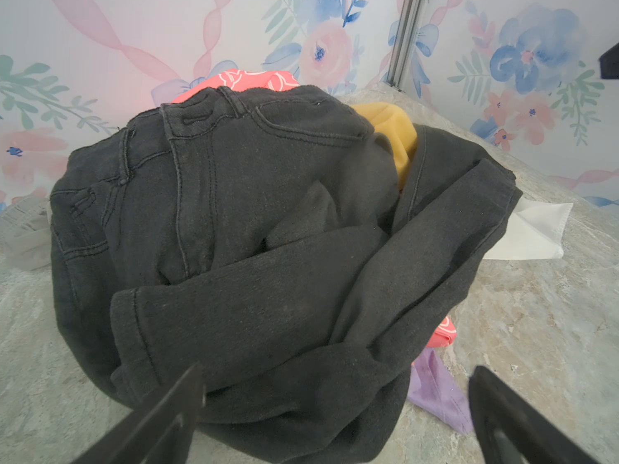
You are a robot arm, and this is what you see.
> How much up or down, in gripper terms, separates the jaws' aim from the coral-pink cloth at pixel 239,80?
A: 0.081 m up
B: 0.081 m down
A
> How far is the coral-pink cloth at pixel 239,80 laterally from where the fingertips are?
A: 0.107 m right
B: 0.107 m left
B
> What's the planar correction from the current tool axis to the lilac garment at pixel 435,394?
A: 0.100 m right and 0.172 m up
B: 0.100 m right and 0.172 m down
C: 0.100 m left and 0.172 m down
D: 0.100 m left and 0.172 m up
B
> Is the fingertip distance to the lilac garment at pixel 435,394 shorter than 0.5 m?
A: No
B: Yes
B
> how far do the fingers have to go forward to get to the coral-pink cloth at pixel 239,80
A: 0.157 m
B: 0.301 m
B
